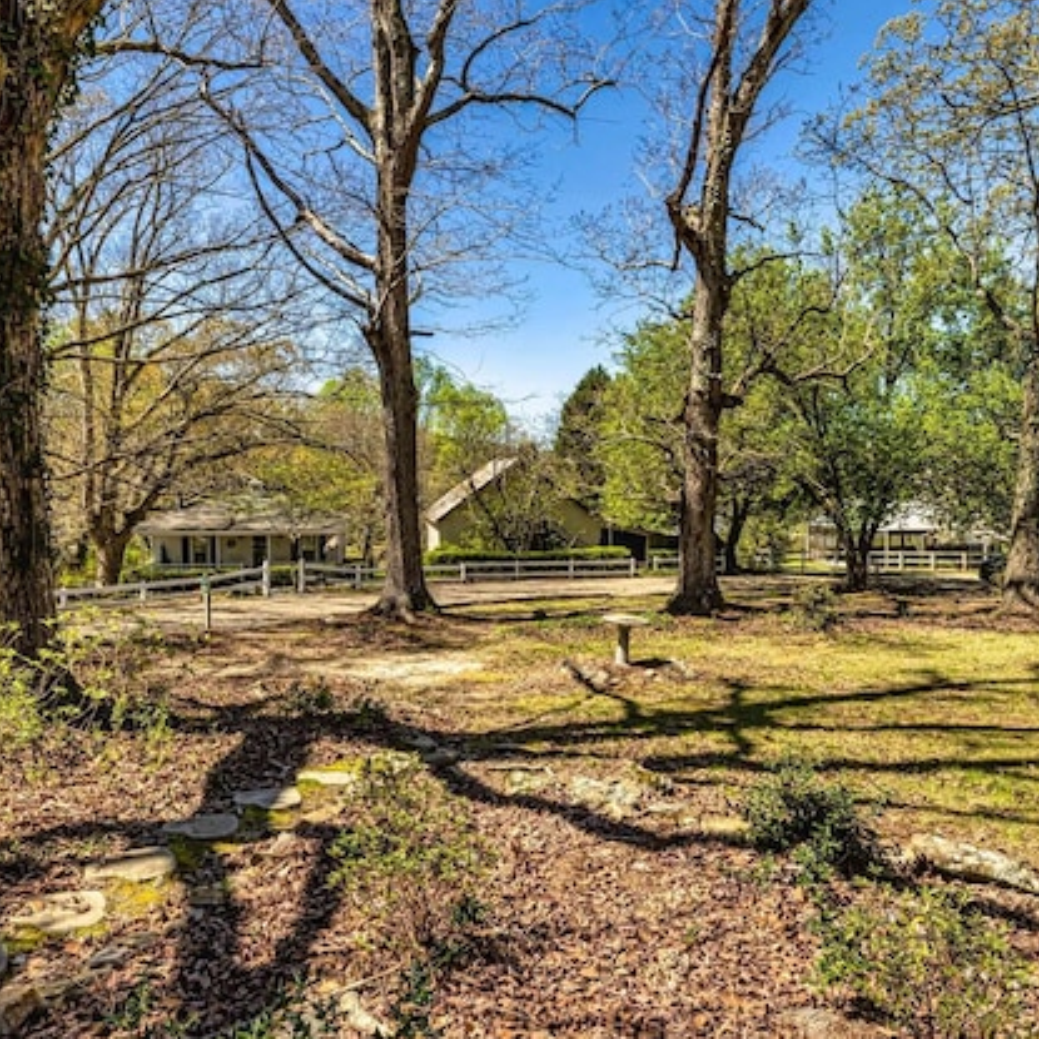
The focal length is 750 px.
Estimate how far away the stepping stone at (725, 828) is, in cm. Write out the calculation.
Opposite edges: (699, 824), (745, 830)
Physical size ≈ 24.4 cm
Size in the image = √((745 - 699)² + (830 - 824)²) = 46 px
Distance from the camera = focal length · physical size / size in the image = 750 · 24.4 / 46 = 397.8 cm
